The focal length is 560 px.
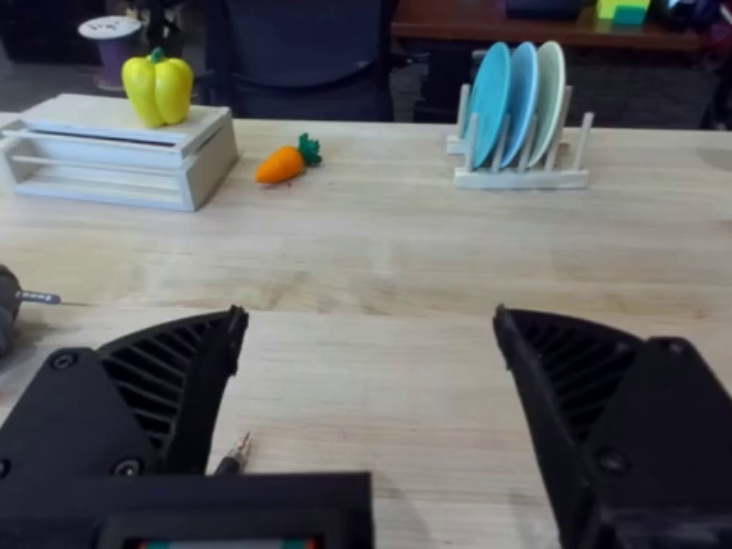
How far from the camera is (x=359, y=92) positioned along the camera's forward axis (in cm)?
134.2

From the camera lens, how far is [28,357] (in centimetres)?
36.8

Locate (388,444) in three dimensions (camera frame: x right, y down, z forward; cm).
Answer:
(1.3, 9.9, 32.6)

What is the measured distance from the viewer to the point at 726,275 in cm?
45.2

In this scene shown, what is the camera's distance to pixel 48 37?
2.793 metres

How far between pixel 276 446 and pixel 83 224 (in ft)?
0.910

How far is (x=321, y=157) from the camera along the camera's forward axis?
56.7 cm

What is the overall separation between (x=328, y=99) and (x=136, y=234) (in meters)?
0.966

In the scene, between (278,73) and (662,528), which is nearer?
(662,528)

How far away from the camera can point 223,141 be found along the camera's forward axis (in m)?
0.542

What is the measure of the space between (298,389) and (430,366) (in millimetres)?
88

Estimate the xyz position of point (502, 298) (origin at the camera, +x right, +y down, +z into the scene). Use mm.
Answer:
(103, 18, 420)

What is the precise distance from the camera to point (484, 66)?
21.66 inches

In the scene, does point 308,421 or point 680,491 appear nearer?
point 680,491

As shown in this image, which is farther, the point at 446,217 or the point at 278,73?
the point at 278,73

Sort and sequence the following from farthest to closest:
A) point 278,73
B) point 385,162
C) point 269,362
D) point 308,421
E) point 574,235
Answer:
point 278,73 → point 385,162 → point 574,235 → point 269,362 → point 308,421

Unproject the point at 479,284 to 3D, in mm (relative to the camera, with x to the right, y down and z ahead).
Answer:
(87, 8, 430)

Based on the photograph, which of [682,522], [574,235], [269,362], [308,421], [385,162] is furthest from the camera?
[385,162]

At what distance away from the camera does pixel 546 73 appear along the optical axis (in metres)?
0.499

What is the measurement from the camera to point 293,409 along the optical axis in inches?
13.48

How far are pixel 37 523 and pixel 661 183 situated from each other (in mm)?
598

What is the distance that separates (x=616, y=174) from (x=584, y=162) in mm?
36

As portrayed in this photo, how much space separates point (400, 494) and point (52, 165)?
43.8 centimetres
